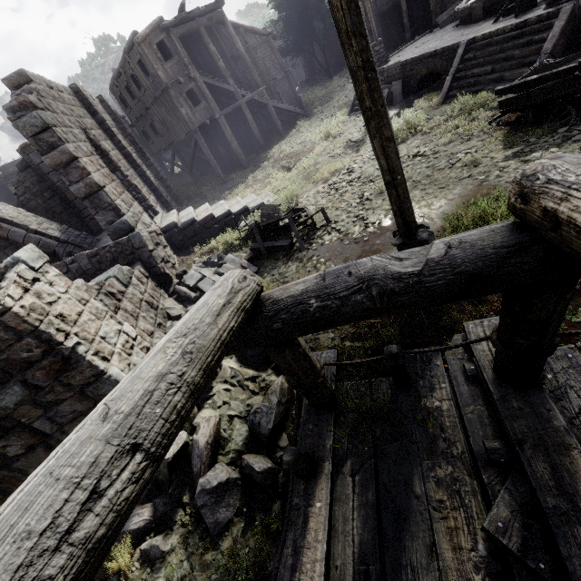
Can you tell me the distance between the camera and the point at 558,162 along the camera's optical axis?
5.17 ft

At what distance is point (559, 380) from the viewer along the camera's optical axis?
3182 millimetres

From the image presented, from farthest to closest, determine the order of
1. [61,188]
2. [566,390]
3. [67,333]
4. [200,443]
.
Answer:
1. [61,188]
2. [200,443]
3. [67,333]
4. [566,390]

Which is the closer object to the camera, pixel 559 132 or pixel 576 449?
pixel 576 449

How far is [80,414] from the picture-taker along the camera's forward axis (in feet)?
13.7

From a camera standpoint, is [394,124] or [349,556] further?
[394,124]

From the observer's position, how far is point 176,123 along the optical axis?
2098cm

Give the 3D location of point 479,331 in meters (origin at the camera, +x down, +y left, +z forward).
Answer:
(0.57, -2.61, 4.00)

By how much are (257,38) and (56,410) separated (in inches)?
1199

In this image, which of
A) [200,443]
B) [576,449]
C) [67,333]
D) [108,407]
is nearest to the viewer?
[108,407]

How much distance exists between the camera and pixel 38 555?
898mm

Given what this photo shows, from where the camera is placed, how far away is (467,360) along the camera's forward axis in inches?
156

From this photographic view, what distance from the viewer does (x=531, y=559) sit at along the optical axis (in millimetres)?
2309

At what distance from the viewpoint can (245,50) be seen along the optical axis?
933 inches

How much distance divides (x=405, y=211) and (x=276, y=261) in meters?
5.00

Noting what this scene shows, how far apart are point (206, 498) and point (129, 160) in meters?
16.0

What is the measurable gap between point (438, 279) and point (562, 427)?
2.20 metres

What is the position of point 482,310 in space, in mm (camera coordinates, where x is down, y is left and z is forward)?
(316, -2974, 4500)

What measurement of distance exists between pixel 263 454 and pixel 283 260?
5.53 metres

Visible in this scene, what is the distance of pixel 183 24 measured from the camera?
18781mm

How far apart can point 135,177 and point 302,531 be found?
15700mm

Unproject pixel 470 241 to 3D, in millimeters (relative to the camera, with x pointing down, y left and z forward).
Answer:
(-347, -1262, 2035)

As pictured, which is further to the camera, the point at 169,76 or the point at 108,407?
the point at 169,76
